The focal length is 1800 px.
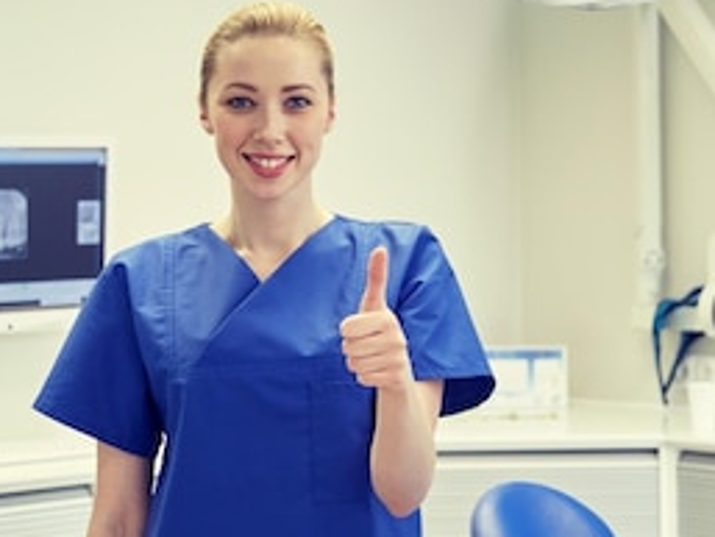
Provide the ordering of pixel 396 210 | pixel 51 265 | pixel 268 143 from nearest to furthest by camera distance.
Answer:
pixel 268 143
pixel 51 265
pixel 396 210

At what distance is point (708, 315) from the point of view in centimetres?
370

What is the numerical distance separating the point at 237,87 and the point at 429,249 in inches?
11.9

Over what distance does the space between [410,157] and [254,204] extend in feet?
7.44

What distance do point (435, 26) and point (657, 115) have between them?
59 centimetres

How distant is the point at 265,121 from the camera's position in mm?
1919

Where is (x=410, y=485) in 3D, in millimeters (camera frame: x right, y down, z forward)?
(55, 227, 1889)

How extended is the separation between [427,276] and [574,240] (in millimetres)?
2364

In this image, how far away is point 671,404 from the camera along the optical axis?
160 inches

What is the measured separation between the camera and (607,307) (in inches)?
168

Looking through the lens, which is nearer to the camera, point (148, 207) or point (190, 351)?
point (190, 351)

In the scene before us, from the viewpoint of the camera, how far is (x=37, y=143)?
338 cm

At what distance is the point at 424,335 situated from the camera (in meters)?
2.01

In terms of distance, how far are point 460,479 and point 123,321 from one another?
1.59 m

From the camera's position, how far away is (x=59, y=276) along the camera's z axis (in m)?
3.48

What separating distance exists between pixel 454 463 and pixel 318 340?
1.59 m

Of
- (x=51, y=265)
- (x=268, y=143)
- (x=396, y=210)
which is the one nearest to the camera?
(x=268, y=143)

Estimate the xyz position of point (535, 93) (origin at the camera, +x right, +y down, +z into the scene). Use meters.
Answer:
(0.44, -0.43, 4.46)

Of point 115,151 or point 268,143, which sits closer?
point 268,143

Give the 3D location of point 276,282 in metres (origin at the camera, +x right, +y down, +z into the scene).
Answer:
(-0.09, 0.02, 1.99)

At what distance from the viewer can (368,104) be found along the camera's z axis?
4179 mm

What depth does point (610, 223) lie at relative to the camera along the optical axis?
4.26 metres
